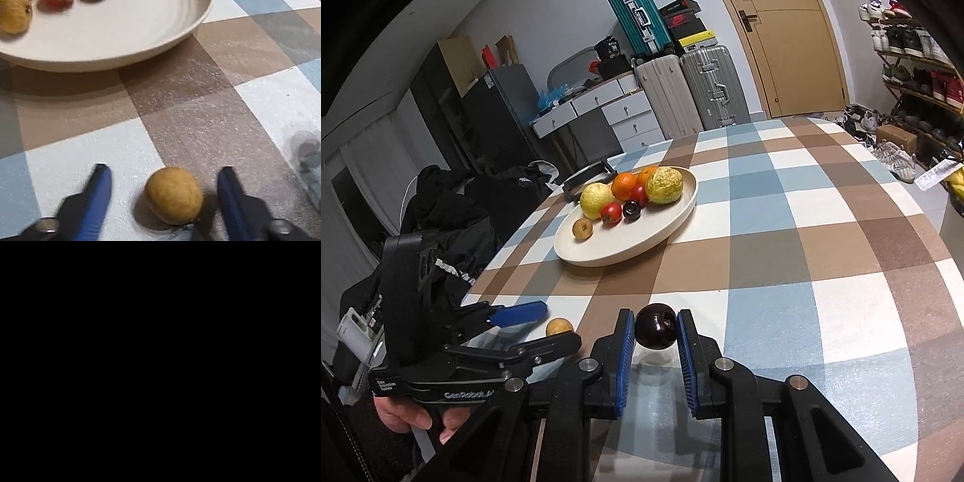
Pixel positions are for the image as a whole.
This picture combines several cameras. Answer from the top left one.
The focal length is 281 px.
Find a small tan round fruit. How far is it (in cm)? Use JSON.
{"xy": [174, 195], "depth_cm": 10.7}
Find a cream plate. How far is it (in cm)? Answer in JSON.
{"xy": [171, 14], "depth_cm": 20.9}
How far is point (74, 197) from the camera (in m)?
0.094
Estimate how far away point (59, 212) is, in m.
0.084
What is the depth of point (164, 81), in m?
0.172
